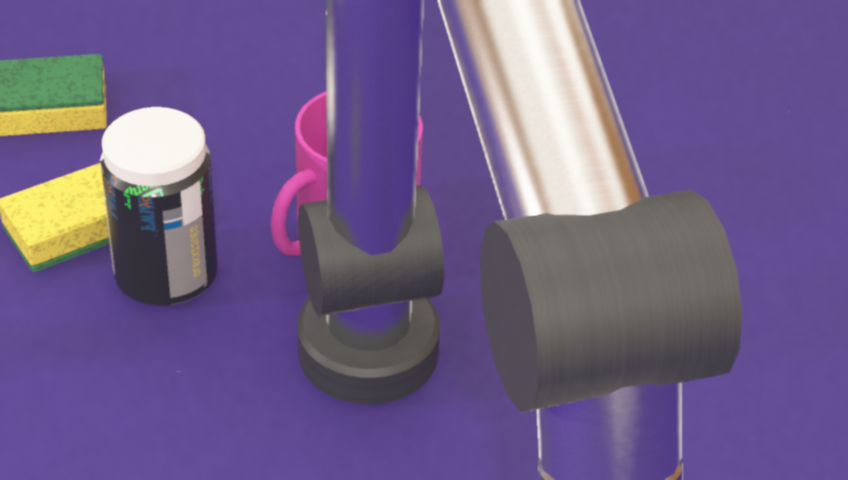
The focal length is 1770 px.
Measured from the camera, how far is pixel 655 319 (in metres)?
0.65

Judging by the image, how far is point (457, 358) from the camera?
4.029ft

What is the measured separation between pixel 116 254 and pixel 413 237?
234 millimetres

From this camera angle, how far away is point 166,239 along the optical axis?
3.953 feet

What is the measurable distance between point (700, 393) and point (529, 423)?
0.403ft

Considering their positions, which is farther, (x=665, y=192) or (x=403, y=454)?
(x=665, y=192)

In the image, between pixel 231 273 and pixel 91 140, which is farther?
pixel 91 140

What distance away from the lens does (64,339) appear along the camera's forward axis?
122.9 centimetres

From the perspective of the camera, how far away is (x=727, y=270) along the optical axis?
658 millimetres

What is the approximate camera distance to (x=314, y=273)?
114.0 centimetres

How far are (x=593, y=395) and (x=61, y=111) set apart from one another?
0.80 metres

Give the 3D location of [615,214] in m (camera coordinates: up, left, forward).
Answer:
(0.010, -0.073, 0.669)

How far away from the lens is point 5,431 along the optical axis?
3.828ft

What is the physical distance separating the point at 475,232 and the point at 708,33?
1.080 ft

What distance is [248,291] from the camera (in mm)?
1269

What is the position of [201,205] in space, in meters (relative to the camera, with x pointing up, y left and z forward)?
(0.024, 0.152, 1.206)

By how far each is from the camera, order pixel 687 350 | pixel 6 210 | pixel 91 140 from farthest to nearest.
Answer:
pixel 91 140 → pixel 6 210 → pixel 687 350

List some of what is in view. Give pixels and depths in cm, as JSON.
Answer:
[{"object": "jar", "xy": [159, 206], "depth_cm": 118.3}]
